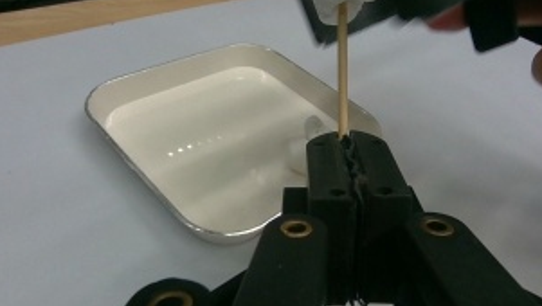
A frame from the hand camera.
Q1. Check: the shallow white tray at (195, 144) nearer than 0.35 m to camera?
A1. Yes.

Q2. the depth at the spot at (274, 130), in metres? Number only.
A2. 0.275

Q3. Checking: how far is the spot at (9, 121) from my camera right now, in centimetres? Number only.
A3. 25.8

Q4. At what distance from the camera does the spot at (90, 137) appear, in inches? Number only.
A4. 10.0

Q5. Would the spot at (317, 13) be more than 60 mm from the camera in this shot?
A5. Yes.

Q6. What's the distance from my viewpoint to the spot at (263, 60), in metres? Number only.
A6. 0.325

